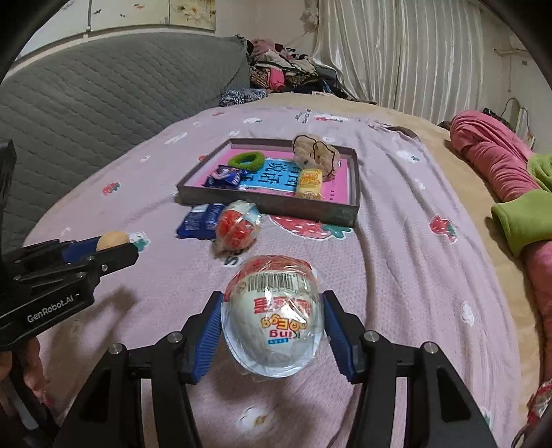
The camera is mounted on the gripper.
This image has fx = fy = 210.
camera range to point (224, 346)	16.6 cm
further back: point (170, 326) or the wrapped red-and-white toy egg @ (274, 317)	point (170, 326)
point (409, 206) depth value	31.2 cm
